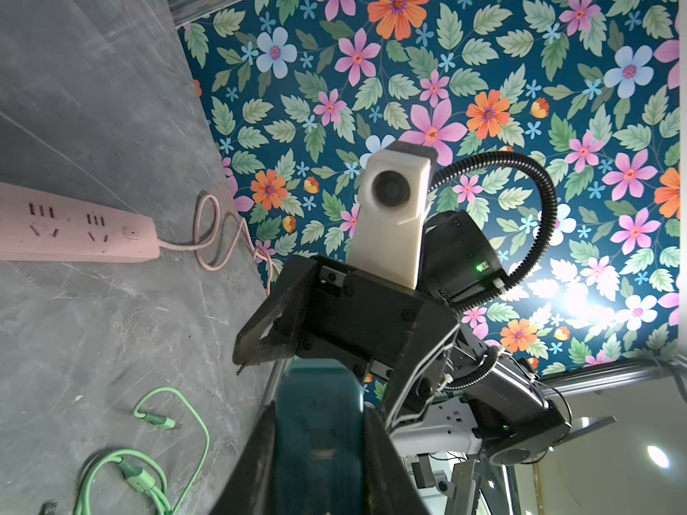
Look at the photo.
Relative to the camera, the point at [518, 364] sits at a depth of 38 cm.
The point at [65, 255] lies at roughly 21 cm from the camera.
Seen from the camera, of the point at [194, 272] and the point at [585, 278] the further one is the point at [585, 278].
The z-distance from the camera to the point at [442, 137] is 64 cm.
